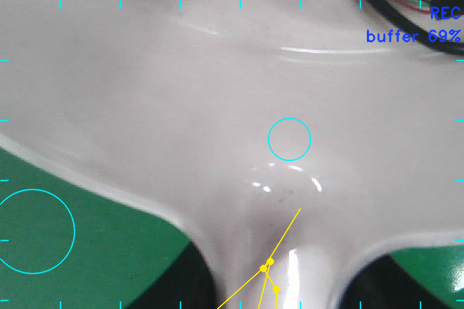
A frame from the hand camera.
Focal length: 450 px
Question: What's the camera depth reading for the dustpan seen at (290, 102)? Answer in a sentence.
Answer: The depth is 13.5 centimetres.

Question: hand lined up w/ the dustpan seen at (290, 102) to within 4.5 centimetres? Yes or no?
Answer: yes

